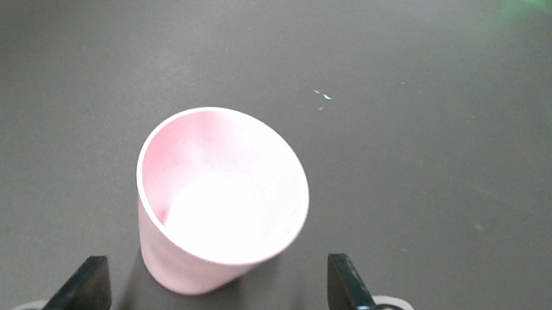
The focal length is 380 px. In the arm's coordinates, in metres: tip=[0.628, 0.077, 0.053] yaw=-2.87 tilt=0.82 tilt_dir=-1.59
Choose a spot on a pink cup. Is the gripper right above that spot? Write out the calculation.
Pink cup: at (223, 185)
Going straight down, the gripper lands at: (220, 280)
Gap right in the picture ≈ 0.003 m
Gap up in the picture ≈ 0.060 m
Picture right, in the arm's axes = (cos(yaw), sin(yaw)) = (cos(-2.87), sin(-2.87)) = (-0.963, -0.268)
Picture up, in the arm's axes = (-sin(yaw), cos(yaw)) = (0.268, -0.963)
Move = gap right * picture right + gap up * picture up = 0.003 * (-0.963, -0.268) + 0.060 * (0.268, -0.963) = (0.013, -0.059) m
New position = tip + move = (0.628, 0.077) + (0.013, -0.059) = (0.641, 0.018) m
Distance to move = sqrt(0.013^2 + (-0.059)^2) = 0.060 m
Lined up (within 0.02 m)? 0.060 >= 0.02, so no
